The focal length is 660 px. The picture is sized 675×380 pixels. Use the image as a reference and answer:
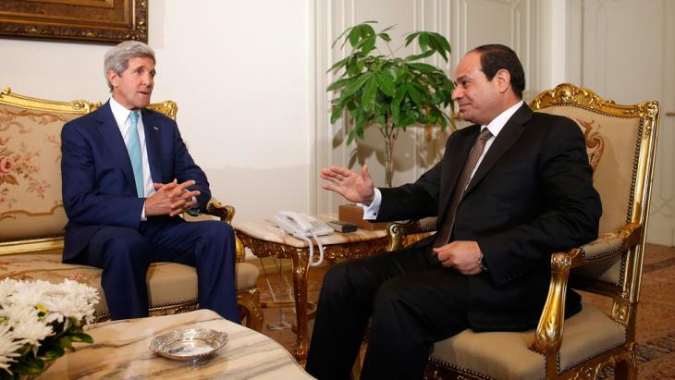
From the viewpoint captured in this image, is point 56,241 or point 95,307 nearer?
point 95,307

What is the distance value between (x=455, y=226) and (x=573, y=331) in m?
0.51

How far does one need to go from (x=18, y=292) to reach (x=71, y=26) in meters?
2.61

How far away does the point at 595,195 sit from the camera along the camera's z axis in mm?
2008

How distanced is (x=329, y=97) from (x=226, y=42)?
0.82 m

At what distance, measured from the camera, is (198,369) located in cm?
154

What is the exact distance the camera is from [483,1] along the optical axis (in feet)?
18.4

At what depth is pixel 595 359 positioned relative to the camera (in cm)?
193

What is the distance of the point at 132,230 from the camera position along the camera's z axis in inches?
102

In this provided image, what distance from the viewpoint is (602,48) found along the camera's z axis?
589 cm

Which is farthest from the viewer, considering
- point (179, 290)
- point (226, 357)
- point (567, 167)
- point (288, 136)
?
point (288, 136)

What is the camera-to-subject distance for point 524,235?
6.42ft

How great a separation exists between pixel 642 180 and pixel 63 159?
2.26 m

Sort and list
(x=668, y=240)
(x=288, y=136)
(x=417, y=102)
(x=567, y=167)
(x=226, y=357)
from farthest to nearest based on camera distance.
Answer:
(x=668, y=240) → (x=288, y=136) → (x=417, y=102) → (x=567, y=167) → (x=226, y=357)

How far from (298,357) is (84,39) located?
81.3 inches

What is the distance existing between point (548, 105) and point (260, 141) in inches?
87.0

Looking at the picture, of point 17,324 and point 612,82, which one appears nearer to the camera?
point 17,324

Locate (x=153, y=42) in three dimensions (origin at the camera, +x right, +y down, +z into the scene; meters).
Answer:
(-1.07, -0.86, 3.85)

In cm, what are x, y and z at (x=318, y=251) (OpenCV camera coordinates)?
(-8, 27, 286)

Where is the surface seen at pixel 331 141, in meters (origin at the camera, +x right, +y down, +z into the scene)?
(-0.04, -0.33, 4.59)

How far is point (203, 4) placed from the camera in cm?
401

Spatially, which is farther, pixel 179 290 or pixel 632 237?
pixel 179 290

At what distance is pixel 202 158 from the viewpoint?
13.4ft
